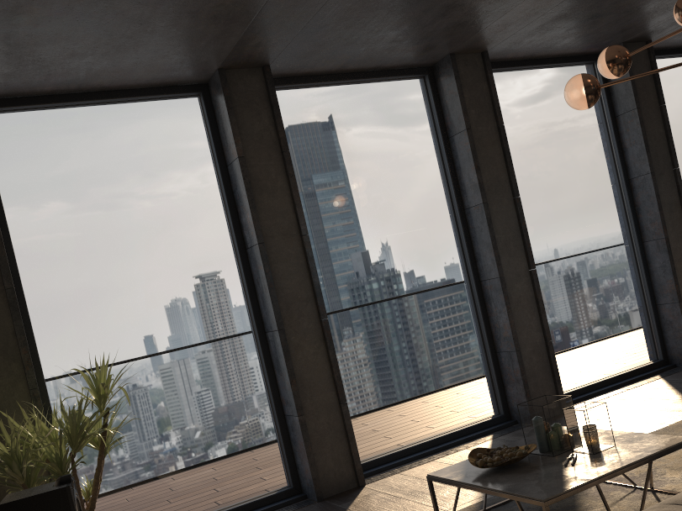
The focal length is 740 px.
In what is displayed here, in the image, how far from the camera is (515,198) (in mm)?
6048

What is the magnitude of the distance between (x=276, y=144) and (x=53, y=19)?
1.75 m

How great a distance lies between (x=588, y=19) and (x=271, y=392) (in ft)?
12.4

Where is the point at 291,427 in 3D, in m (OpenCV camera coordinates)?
(-0.35, 1.20, 5.13)

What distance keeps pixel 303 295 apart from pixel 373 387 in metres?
0.98

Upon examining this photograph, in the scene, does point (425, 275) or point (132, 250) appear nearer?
point (132, 250)

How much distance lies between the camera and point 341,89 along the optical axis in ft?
19.2

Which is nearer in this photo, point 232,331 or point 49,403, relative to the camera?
point 49,403

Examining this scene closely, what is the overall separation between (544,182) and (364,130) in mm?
1788

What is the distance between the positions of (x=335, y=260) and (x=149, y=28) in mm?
2140

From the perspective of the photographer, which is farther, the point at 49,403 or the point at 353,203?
the point at 353,203

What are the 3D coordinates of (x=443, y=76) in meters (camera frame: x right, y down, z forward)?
(0.82, -1.43, 6.08)

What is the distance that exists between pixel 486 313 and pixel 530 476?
9.12ft

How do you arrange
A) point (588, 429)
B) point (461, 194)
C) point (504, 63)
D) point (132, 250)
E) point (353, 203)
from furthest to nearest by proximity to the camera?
point (504, 63)
point (461, 194)
point (353, 203)
point (132, 250)
point (588, 429)

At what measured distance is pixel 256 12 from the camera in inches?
171

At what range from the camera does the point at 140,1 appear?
3.88 metres

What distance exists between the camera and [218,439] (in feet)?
16.5

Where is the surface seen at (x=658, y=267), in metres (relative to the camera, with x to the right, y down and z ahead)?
(2.93, 0.11, 6.82)

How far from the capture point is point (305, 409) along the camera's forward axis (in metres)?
5.04

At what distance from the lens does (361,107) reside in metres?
5.89

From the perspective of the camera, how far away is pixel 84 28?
13.3ft

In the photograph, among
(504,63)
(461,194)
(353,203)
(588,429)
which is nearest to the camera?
(588,429)

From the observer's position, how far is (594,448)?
348 centimetres
